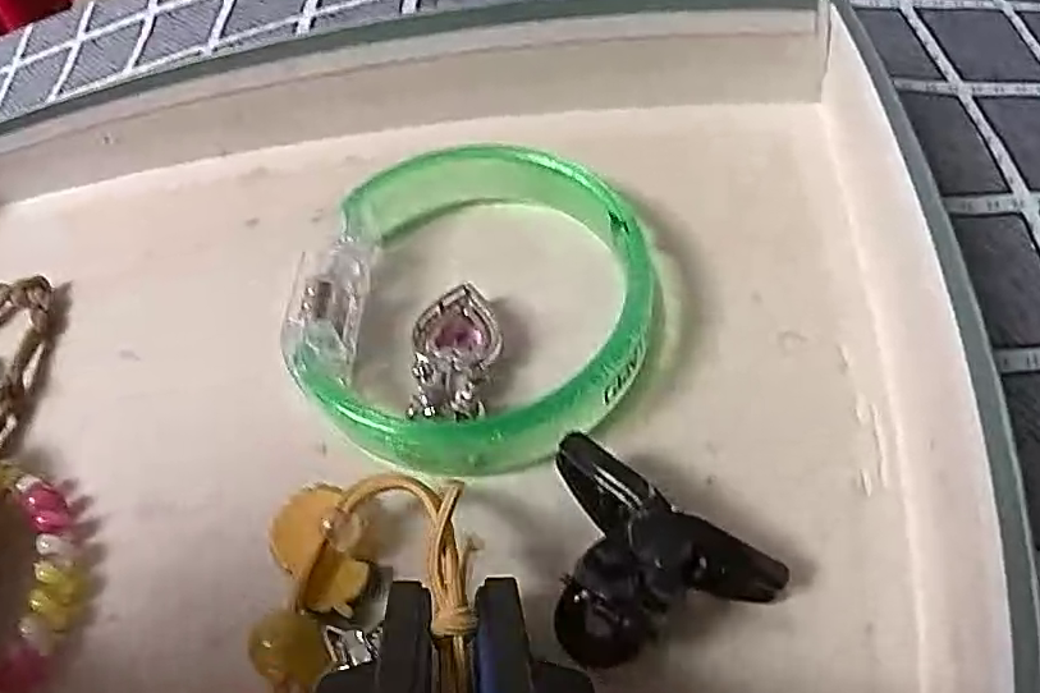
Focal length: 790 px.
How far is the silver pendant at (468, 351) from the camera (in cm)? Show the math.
Actual size ≈ 1.7 cm
Edges: (413, 351), (500, 352)
Size in the image = √((500 − 413)² + (352 − 351)²) = 87 px
Distance from the camera = focal length × actual size ÷ size in the image = 790 × 1.7 ÷ 87 = 15.4 cm
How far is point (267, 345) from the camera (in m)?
0.174
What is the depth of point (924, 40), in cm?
17.9
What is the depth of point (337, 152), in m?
0.201
